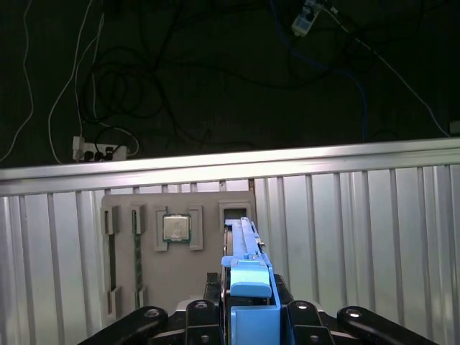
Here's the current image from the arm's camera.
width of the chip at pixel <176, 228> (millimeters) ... 35
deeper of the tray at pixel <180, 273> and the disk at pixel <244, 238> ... tray
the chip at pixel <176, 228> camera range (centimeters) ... 37.4
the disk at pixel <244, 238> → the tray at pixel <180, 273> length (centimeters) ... 23.2
